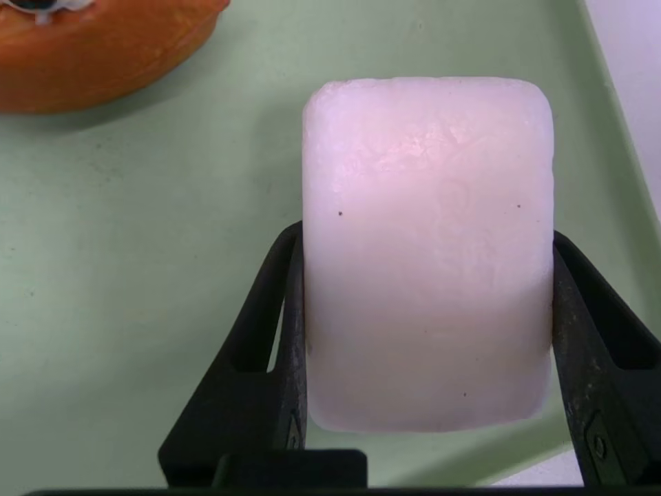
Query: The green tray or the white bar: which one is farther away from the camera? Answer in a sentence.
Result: Measured from the camera, the farther of the green tray and the white bar is the green tray.
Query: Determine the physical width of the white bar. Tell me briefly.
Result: The breadth of the white bar is about 2.5 in.
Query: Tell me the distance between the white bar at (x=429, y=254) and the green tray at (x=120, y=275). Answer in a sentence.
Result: The white bar and the green tray are 4.2 in apart.
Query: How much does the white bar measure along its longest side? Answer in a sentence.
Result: The object referred to as the white bar is roughly 3.5 in long.
